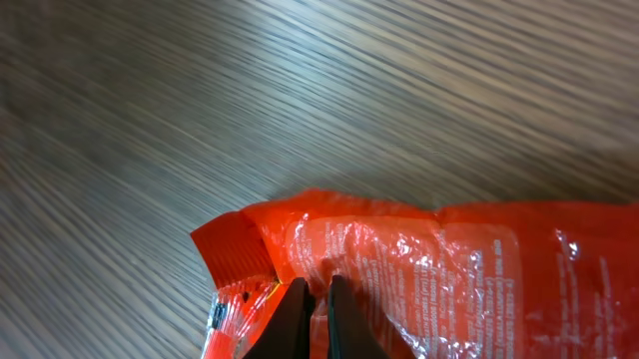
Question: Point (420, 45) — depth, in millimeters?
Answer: Approximately 107 millimeters

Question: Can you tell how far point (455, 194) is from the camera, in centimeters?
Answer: Approximately 10.8 centimeters

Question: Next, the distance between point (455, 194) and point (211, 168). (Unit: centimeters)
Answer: Approximately 9.6 centimeters

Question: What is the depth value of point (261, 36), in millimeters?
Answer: Approximately 124 millimeters

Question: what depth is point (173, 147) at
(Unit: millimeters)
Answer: Approximately 142 millimeters

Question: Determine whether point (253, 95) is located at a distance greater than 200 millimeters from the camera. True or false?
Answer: False

